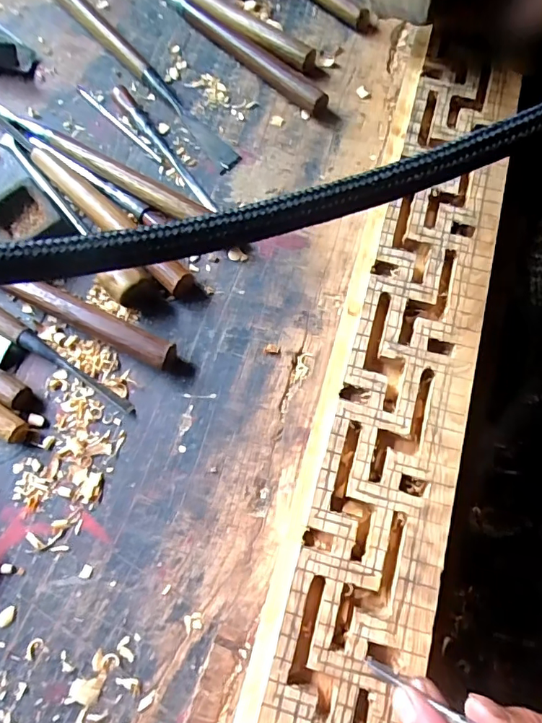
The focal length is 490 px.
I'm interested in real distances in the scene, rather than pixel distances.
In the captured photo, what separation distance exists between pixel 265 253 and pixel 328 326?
0.226 ft

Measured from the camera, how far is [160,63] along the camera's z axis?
39.2cm

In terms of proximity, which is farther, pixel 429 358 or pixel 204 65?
pixel 204 65

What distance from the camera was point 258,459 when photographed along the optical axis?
297mm

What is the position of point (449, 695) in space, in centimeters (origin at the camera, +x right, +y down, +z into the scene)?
(12.9, 24.1, 36.3)

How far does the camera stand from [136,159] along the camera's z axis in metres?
0.365

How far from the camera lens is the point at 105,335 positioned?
308 millimetres

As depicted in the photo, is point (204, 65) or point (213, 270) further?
point (204, 65)

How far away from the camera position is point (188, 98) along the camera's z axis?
379 millimetres

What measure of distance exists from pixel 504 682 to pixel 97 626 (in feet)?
0.939

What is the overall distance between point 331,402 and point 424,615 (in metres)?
0.114

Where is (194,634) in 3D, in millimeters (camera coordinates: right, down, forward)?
(-41, 148, 272)

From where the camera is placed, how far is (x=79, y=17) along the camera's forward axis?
0.395 metres

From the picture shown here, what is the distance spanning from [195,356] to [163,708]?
19.2cm

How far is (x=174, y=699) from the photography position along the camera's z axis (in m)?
0.263

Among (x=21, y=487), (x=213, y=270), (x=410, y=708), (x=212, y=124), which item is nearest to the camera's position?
(x=410, y=708)

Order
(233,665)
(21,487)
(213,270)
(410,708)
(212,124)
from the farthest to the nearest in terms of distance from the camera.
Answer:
(212,124) → (213,270) → (21,487) → (233,665) → (410,708)

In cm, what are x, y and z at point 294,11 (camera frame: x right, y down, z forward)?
(2.0, -29.6, 40.2)

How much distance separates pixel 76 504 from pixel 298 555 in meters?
0.136

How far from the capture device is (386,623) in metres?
0.244

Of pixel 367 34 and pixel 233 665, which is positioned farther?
pixel 367 34

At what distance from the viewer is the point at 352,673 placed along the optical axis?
9.37 inches

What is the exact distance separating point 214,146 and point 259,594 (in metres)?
0.306
